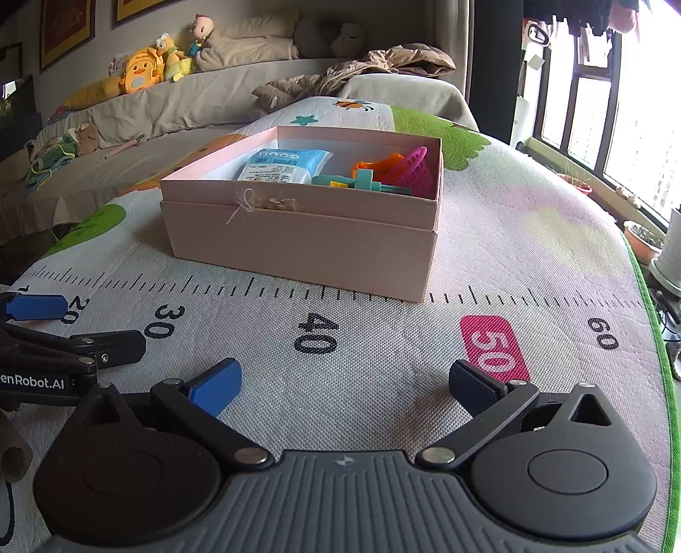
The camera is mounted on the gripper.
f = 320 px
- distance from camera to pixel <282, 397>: 0.145 meters.
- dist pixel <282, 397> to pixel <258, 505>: 0.106 meters.
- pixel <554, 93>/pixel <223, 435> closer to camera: Pixel <223, 435>.
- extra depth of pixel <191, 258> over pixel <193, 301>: 0.035 meters.
